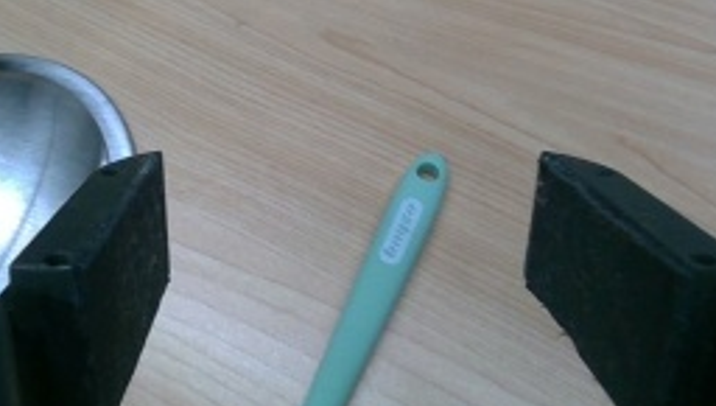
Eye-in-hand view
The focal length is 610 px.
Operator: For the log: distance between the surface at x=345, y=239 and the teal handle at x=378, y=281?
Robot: 2.0 centimeters
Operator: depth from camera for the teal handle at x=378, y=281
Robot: 18.7 centimeters
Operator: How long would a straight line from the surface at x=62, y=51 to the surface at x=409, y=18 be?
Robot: 14.5 centimeters
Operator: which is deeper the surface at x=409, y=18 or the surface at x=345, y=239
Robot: the surface at x=409, y=18
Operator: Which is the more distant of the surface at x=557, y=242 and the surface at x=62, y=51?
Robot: the surface at x=62, y=51
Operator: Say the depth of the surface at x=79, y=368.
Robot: 6.8 centimeters
